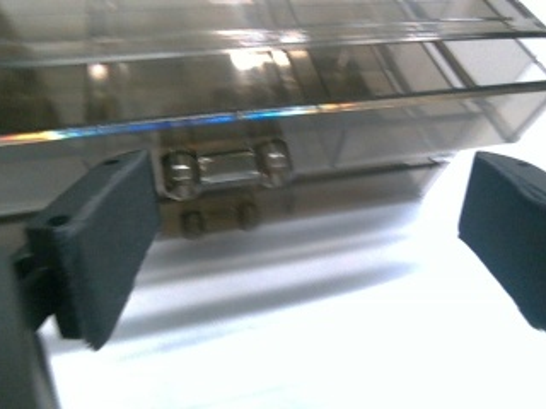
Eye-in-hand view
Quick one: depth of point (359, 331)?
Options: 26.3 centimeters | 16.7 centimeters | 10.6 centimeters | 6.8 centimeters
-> 16.7 centimeters
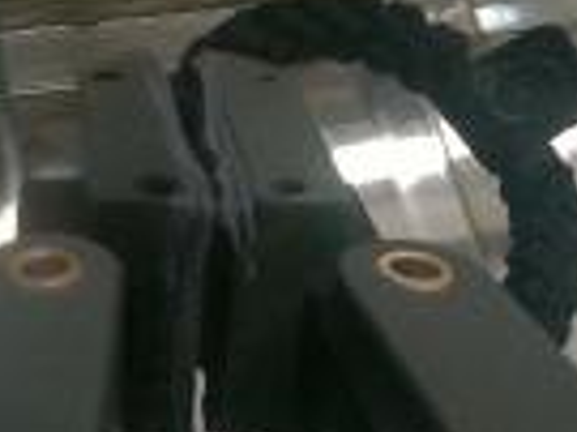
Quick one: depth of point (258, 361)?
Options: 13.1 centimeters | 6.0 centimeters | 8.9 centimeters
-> 8.9 centimeters
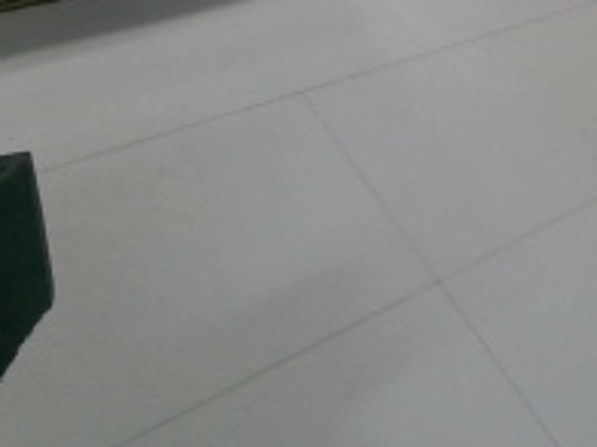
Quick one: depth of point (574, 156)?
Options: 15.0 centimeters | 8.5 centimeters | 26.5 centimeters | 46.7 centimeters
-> 26.5 centimeters
